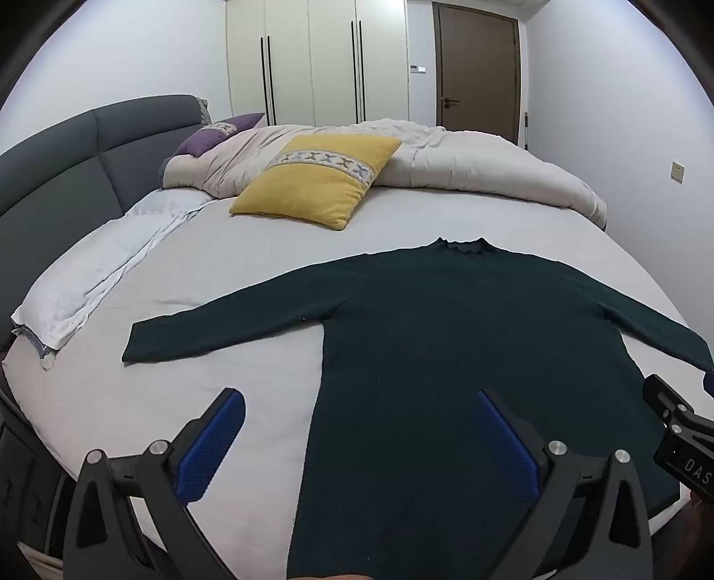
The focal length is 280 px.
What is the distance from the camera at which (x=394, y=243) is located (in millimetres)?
563

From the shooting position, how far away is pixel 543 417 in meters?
0.231

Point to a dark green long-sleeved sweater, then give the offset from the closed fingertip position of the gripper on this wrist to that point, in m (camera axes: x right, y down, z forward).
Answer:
(446, 339), offset (0.115, 0.006, 0.205)

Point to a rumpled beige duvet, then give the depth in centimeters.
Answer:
[469, 165], 77.0 centimeters

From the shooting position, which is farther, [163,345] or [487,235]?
[487,235]

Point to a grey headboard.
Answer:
(58, 165)

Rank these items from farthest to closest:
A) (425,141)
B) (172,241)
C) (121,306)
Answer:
(425,141) → (172,241) → (121,306)

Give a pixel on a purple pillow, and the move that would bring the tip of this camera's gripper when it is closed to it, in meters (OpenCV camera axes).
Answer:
[219, 134], offset (-0.633, -0.834, 0.835)

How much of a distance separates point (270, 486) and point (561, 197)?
44.03 inches

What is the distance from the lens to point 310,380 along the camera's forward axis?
0.308 metres

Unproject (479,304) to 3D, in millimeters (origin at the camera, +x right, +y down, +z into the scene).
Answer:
(182, -4, 383)

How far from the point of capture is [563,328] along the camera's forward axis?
326 millimetres

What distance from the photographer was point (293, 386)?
302 millimetres

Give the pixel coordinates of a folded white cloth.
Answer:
(103,268)

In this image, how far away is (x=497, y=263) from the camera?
1.540ft

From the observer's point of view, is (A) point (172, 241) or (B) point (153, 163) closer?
(A) point (172, 241)

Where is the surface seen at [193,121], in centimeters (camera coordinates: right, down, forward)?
(-111.7, -127.8, 130.5)

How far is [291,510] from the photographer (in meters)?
0.192

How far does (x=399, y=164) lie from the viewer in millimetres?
810

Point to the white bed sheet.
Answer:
[250,268]

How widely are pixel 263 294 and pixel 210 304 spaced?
3.86 inches

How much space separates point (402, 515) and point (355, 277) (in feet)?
1.166

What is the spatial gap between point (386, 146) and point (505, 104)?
240.6cm
